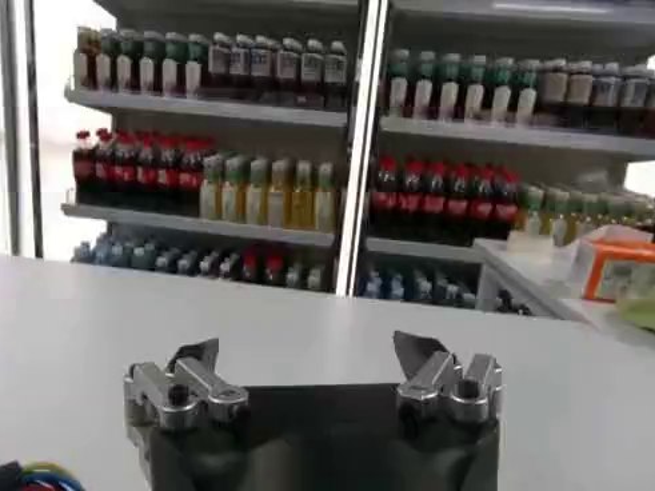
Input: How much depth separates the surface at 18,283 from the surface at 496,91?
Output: 0.78 m
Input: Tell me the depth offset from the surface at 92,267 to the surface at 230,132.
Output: 1.02 m
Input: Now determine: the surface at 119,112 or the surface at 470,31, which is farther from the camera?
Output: the surface at 119,112
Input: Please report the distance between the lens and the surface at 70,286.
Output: 0.54 m
